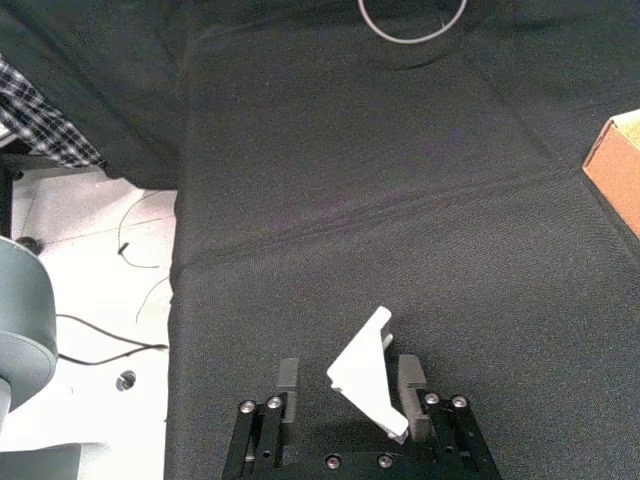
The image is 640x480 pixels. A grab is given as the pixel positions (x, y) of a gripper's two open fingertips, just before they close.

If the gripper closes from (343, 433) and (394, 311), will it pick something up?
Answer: Yes

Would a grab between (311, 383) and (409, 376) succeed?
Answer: Yes

